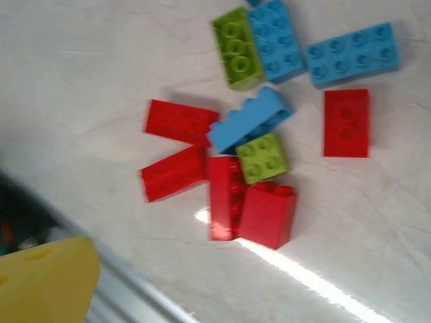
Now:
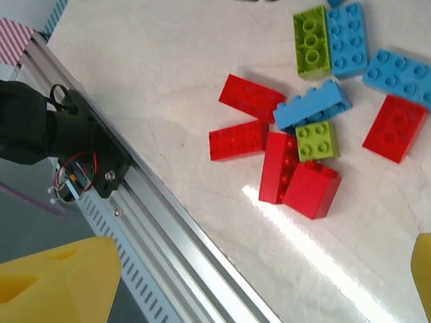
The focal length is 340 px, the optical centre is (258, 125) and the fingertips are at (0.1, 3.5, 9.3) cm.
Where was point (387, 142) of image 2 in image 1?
[344, 140]
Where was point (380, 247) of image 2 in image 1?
[356, 263]
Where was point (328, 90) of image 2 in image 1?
[265, 98]
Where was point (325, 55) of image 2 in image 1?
[254, 60]
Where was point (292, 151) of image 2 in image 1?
[238, 174]
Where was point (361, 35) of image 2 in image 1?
[290, 32]
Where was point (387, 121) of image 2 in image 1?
[336, 117]
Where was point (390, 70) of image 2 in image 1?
[327, 63]
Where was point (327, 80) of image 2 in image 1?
[262, 88]
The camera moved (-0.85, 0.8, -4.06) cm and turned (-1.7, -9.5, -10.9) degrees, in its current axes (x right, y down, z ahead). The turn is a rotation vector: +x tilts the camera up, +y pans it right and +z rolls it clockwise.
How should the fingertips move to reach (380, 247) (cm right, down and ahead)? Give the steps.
Match in image 1: (356, 263)
Lens distortion: small
Corrected for the turn = (356, 263) rotated by (1.7, 9.5, 10.9) degrees = (390, 281)
Shift in y = 281 − 247 = 34 px
Pixels from centre = 281 − 125 = 156 px
Depth = (focal length × move down − pixels from centre × move ahead) ÷ shift = (340 × 0.8 − 156 × (-4.06)) ÷ 34 = (272 − (-633.36)) ÷ 34 = 905.36 ÷ 34 = 26.6 cm
Right of the camera ≈ 9.6 cm
Down from the camera ≈ 9.7 cm
From the fingertips = (right, down, depth) − fingertips = (9.6, 9.7, 26.6) − (0.1, 3.5, 9.3) = (9.5, 6.2, 17.3) cm
Would the fingertips close on that exact spot? no
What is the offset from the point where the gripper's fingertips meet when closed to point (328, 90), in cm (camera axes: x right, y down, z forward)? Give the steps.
Match in image 1: (265, 98)
Lens distortion: small
Corrected for the turn = (265, 98) rotated by (1.7, 9.5, 10.9) degrees = (328, 95)
Shift in y = 95 − 90 = 5 px, too small to triangulate
Depth ≈ 28.9 cm
Right of the camera = (x − centre x) × depth ÷ focal length = (328 − 258) × 28.9 ÷ 340 = 6.0 cm
Down from the camera = (y − centre y) × depth ÷ focal length = (90 − 125) × 28.9 ÷ 340 = -3.0 cm
From the fingertips = (right, down, depth) − fingertips = (6.0, -3.0, 28.9) − (0.1, 3.5, 9.3) = (5.9, -6.5, 19.6) cm
Would the fingertips close on that exact spot? no
